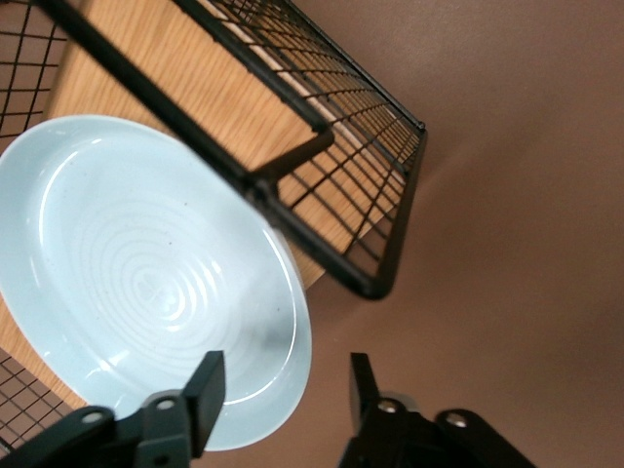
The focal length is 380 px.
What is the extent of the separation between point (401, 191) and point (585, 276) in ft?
0.806

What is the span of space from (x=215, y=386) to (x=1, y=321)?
189 millimetres

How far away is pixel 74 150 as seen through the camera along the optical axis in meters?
0.169

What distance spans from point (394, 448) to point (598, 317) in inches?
11.60

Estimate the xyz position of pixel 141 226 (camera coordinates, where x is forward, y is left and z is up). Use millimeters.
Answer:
(183, 84, 4)

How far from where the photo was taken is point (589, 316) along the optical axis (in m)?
0.301

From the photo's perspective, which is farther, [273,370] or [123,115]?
[273,370]

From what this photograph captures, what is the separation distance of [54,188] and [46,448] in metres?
0.132

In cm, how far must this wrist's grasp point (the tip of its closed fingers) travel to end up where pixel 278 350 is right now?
2.1

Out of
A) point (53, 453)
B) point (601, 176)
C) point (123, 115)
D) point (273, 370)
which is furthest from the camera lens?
point (601, 176)

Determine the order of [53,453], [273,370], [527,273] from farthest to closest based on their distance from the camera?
[527,273]
[273,370]
[53,453]

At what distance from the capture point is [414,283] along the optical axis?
336 millimetres

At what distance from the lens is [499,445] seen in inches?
3.79

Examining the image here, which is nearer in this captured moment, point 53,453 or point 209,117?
point 53,453

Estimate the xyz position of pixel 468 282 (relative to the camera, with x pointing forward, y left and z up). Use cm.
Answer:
(32.1, -13.1, -4.0)

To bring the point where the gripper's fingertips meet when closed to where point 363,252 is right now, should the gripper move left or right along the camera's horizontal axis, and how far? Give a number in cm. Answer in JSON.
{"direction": "right", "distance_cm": 3.3}

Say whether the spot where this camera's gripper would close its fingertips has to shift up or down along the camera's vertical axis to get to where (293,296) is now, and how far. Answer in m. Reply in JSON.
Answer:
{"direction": "up", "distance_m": 0.033}

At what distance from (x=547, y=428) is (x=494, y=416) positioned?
0.045 m

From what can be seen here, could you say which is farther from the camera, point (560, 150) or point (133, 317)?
point (560, 150)

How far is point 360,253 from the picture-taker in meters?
0.170

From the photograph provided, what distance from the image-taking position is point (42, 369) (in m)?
0.243

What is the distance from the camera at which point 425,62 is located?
0.272 metres

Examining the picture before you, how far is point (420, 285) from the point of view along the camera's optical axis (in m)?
0.335

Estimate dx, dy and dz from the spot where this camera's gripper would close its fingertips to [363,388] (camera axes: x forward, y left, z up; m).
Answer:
(-0.037, -0.027, 0.008)

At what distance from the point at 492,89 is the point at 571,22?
56mm

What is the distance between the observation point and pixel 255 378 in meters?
0.195

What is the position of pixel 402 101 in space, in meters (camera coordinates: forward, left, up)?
(0.286, -0.067, 0.102)
